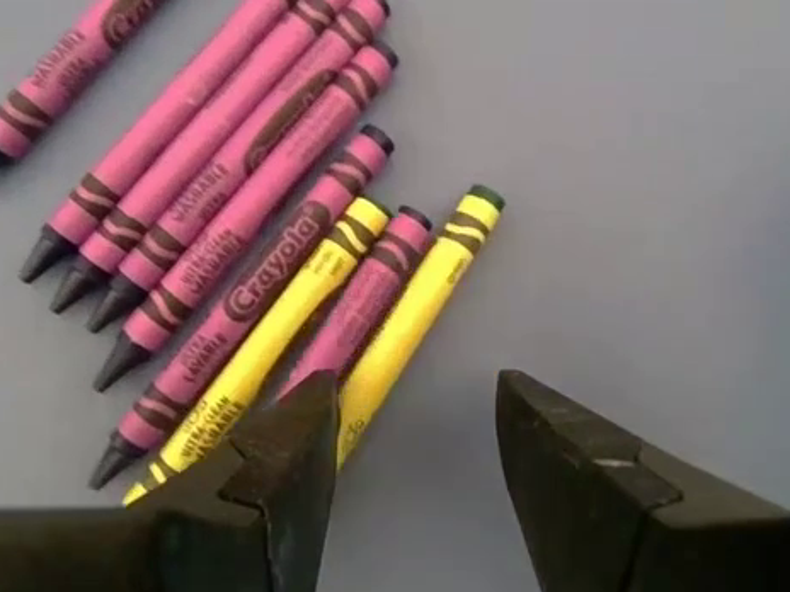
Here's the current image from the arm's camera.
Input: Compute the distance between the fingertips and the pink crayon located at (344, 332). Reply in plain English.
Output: That's about 0.02m.
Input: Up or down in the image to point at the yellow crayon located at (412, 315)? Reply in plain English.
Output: Direction: up.
